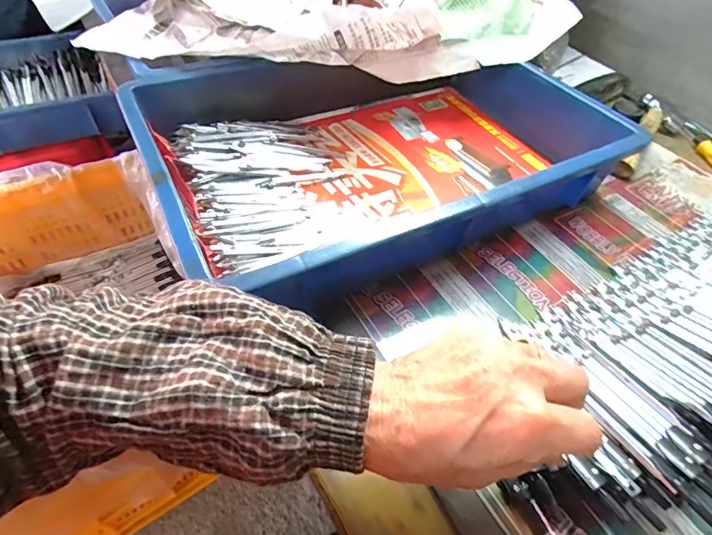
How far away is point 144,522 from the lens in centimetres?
78.1

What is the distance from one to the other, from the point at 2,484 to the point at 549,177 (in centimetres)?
40.9

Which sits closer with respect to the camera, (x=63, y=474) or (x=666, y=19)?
(x=63, y=474)

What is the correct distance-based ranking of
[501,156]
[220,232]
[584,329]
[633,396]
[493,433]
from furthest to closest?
1. [501,156]
2. [220,232]
3. [584,329]
4. [633,396]
5. [493,433]

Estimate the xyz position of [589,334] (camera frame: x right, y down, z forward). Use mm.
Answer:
(174, 50, 323)

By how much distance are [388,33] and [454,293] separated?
262 millimetres

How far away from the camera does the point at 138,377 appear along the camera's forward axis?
20.3 cm

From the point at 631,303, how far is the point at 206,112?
0.433 metres

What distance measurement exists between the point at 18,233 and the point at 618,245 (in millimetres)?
778

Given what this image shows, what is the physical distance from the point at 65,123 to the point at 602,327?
2.645 ft

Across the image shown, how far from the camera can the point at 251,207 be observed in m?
0.401

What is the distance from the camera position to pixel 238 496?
843 mm

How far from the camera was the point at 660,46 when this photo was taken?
574 millimetres

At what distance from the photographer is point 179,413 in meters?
0.187

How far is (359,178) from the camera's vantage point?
1.483ft

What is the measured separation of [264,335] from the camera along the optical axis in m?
0.202

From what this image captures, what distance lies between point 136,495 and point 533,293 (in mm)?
566

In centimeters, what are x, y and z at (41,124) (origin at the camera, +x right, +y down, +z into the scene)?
(-50.0, -22.7, 68.8)

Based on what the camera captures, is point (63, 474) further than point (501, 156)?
No

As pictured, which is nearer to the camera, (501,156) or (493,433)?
(493,433)

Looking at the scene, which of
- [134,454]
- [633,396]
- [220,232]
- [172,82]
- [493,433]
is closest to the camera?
[493,433]

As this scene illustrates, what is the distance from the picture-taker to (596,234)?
42.6cm

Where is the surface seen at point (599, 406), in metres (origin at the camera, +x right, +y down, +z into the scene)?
(0.155, 0.088, 0.276)
